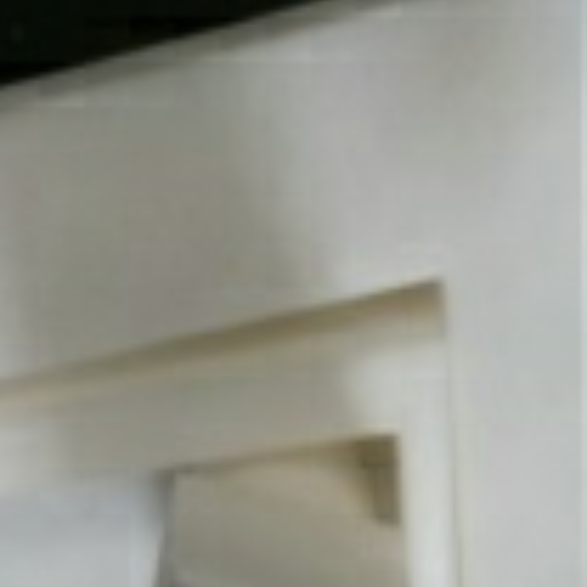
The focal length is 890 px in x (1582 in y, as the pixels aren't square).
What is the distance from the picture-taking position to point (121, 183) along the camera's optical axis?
0.117 metres

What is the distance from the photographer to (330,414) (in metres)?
0.120

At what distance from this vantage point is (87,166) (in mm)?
116

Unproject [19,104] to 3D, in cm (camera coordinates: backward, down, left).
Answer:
(-11.8, -1.4, 3.7)

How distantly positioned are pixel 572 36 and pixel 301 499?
1.91 inches

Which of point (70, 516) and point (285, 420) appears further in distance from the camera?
point (70, 516)

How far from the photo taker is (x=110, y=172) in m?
0.116

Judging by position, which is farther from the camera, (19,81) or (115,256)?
(19,81)

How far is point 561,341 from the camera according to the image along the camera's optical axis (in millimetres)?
119

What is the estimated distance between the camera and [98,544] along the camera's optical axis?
0.150m

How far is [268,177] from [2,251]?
0.119ft

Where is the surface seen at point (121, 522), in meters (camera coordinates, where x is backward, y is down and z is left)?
(-0.150, 0.022, 0.029)

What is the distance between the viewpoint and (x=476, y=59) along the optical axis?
11.5 centimetres

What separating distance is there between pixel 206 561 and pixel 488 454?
3.9 cm

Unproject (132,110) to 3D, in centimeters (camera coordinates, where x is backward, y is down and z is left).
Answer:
(-11.5, -1.3, 2.1)

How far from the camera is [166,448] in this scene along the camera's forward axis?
122mm

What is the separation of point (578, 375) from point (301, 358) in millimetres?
36

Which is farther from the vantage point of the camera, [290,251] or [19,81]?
[19,81]

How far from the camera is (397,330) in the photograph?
0.391 feet
